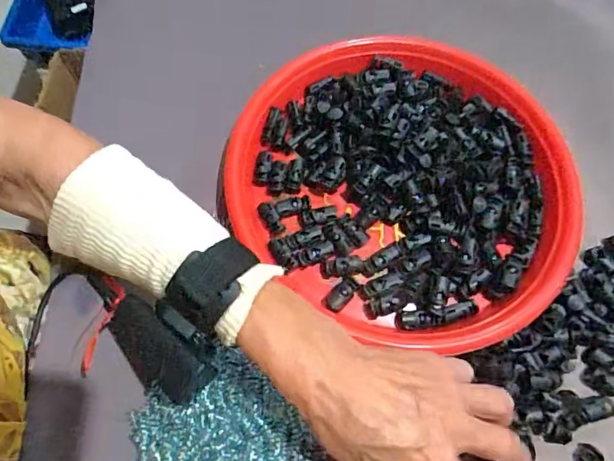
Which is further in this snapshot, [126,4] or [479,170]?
[126,4]

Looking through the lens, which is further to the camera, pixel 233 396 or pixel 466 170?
pixel 466 170

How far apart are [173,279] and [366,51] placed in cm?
26.4

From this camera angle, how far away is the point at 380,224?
1.236 feet

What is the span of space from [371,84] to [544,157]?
143 mm

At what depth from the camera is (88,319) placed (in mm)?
331

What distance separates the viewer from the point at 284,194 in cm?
38.0

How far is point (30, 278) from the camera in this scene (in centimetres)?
34.2

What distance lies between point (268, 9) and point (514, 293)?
1.106ft

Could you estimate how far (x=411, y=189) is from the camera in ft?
1.232

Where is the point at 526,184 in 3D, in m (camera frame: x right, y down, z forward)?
(0.162, -0.035, 0.383)

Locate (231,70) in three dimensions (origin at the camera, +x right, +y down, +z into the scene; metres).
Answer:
(-0.085, -0.178, 0.528)

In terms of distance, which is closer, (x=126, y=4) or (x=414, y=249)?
(x=414, y=249)

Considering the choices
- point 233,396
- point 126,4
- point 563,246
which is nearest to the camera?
point 233,396

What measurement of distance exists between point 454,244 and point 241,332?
0.179 meters

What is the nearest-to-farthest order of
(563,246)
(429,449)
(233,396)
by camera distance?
1. (429,449)
2. (233,396)
3. (563,246)

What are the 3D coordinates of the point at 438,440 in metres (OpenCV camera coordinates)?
(0.066, 0.108, 0.262)

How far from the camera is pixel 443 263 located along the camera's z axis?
360 mm

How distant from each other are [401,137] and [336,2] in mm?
188

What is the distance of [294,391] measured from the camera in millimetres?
261

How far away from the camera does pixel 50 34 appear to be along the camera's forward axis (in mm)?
759

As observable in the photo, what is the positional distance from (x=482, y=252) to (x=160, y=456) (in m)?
0.259

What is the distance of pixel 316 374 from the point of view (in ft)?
0.856
